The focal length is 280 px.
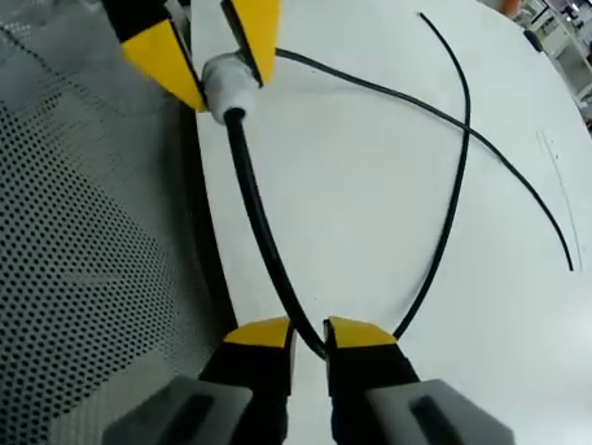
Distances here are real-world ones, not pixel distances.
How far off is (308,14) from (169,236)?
29.0 cm

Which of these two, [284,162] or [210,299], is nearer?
[210,299]

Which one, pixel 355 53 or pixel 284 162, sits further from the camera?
pixel 355 53

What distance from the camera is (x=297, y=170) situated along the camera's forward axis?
8.20 inches

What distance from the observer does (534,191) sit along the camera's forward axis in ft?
0.915

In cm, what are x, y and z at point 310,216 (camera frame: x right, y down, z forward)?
(1.0, -0.5, 20.2)

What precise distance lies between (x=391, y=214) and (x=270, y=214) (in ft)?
0.329

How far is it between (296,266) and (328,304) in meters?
0.036

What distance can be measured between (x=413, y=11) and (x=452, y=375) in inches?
20.38

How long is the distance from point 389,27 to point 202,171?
0.313 meters

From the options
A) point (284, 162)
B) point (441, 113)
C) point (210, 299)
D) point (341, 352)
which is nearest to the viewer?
point (341, 352)

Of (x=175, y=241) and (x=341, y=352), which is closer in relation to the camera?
(x=341, y=352)

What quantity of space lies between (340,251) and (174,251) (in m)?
0.120

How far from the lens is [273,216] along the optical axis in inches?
7.73

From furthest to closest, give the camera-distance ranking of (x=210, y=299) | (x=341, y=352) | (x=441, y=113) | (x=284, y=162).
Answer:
1. (x=441, y=113)
2. (x=284, y=162)
3. (x=210, y=299)
4. (x=341, y=352)

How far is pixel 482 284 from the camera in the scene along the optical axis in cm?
22.4

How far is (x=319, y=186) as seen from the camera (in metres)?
0.209

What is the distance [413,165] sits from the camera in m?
0.235

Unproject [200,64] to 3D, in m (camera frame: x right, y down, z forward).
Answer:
(-0.092, -0.144, 0.212)

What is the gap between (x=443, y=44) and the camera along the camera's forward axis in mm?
312

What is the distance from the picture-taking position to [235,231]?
0.615 ft

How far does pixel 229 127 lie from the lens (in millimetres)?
92

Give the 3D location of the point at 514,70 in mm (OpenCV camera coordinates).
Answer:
(465, -315, 374)
